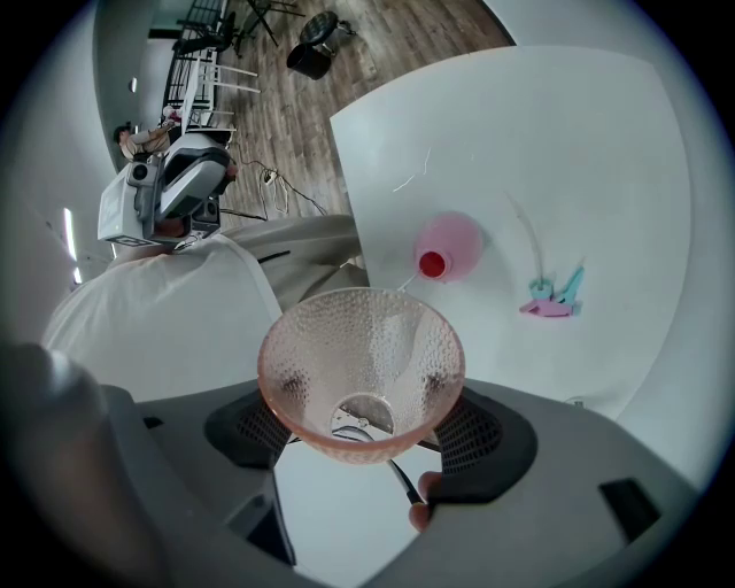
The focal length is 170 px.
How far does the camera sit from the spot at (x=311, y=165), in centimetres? ~121.8 cm.
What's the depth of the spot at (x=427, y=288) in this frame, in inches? ~12.0 in.
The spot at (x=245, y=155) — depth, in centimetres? ~161.3 cm.
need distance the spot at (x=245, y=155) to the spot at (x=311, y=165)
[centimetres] ~133.9 cm.
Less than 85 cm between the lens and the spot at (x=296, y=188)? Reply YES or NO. NO.
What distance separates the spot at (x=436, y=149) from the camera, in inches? ~8.0 in.
